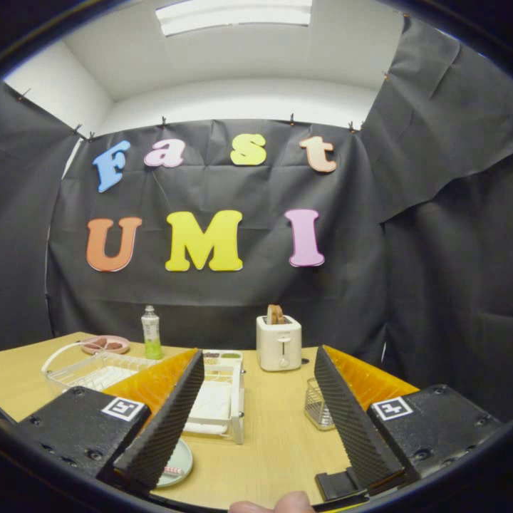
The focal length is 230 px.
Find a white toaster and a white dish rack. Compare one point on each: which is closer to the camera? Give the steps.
White toaster: at (278, 344), depth ≈ 60.3 cm
White dish rack: at (220, 399), depth ≈ 39.7 cm
Compare the depths: 39.7 < 60.3
Closer to the camera: white dish rack
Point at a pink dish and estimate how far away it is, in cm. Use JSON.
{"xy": [104, 344], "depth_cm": 67.9}
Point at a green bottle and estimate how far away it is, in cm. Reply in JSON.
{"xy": [150, 333], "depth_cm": 64.8}
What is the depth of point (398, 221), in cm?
87.5
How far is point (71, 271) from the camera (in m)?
0.862
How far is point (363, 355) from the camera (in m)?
0.950
